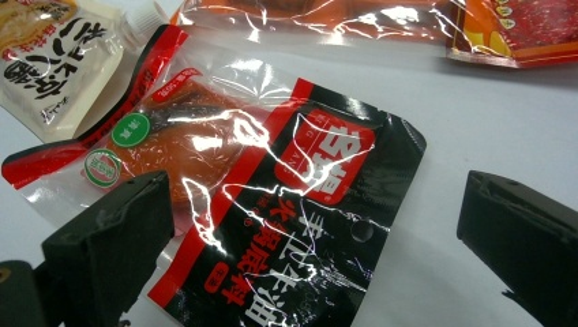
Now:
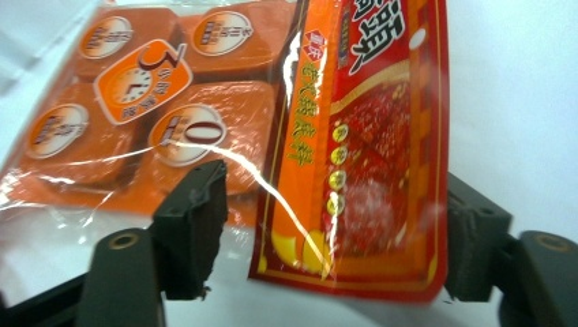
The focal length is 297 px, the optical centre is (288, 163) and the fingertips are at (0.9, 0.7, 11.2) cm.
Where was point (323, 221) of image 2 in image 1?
[499, 29]
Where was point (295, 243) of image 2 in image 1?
[482, 36]
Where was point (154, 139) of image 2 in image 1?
out of view
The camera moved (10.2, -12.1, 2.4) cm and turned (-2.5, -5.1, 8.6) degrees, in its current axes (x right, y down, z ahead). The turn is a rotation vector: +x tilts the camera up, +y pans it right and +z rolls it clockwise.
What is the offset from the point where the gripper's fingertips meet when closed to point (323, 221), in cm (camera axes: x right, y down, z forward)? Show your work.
In image 1: (499, 29)
Lens distortion: small
Corrected for the turn = (499, 29) rotated by (2.5, 5.1, -8.6) degrees = (521, -32)
Parallax in y = -32 − 221 = -253 px
Pixels from centre = -32 − 163 = -195 px
Depth = (focal length × move down − pixels from centre × move ahead) / parallax = (297 × (-12.1) − (-195) × 2.4) / (-253) = (-3593.7 − (-468)) / (-253) = -3125.7 / (-253) = 12.4 cm
Right of the camera = (x − centre x) × depth / focal length = (323 − 288) × 12.4 / 297 = 1.5 cm
Down from the camera = (y − centre y) × depth / focal length = (221 − 163) × 12.4 / 297 = 2.4 cm
Offset = (right, down, depth) − fingertips = (1.5, 2.4, 12.4) − (0.9, 0.7, 11.2) = (0.6, 1.7, 1.2) cm
Between the fingers? no
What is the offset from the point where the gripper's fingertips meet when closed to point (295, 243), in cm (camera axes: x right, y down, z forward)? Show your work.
In image 1: (482, 36)
Lens distortion: small
Corrected for the turn = (482, 36) rotated by (2.5, 5.1, -8.6) degrees = (502, -21)
Parallax in y = -21 − 243 = -264 px
Pixels from centre = -21 − 163 = -184 px
Depth = (focal length × move down − pixels from centre × move ahead) / parallax = (297 × (-12.1) − (-184) × 2.4) / (-264) = (-3593.7 − (-441.6)) / (-264) = -3152.1 / (-264) = 11.9 cm
Right of the camera = (x − centre x) × depth / focal length = (295 − 288) × 11.9 / 297 = 0.3 cm
Down from the camera = (y − centre y) × depth / focal length = (243 − 163) × 11.9 / 297 = 3.2 cm
Offset = (right, down, depth) − fingertips = (0.3, 3.2, 11.9) − (0.9, 0.7, 11.2) = (-0.6, 2.5, 0.7) cm
Between the fingers? no
